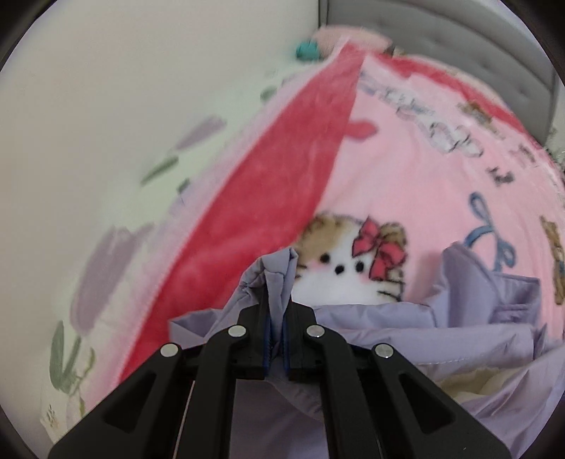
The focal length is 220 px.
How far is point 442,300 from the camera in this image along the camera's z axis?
0.14 metres

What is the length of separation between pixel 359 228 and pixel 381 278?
5.9 centimetres

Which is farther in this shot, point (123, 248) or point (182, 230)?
point (123, 248)

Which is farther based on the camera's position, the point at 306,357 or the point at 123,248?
the point at 123,248

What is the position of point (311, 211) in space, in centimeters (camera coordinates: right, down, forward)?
(3.5, -3.0, 24.9)

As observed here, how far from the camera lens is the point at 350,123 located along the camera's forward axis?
34.4 centimetres

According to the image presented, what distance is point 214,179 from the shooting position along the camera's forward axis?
284 mm

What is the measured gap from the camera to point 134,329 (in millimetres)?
195

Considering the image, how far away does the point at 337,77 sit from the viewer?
1.481 feet

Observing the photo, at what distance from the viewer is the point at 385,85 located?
17.94 inches

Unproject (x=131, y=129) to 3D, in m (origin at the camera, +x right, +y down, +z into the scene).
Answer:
(-0.307, -0.222, 0.331)

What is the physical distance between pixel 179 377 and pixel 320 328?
0.185ft

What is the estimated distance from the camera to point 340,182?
270 mm

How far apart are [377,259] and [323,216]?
7.4cm

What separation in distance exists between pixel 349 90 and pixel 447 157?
28.4 centimetres

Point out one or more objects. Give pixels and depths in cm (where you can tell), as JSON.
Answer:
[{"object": "white wall", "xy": [105, 88]}, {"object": "pink cartoon blanket", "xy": [405, 169], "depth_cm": 27.8}, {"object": "lilac padded jacket", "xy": [405, 328]}, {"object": "floral sheet", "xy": [105, 247], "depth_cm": 31.8}]

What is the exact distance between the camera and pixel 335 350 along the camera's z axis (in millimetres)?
67

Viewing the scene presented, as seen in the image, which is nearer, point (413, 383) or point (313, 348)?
point (413, 383)
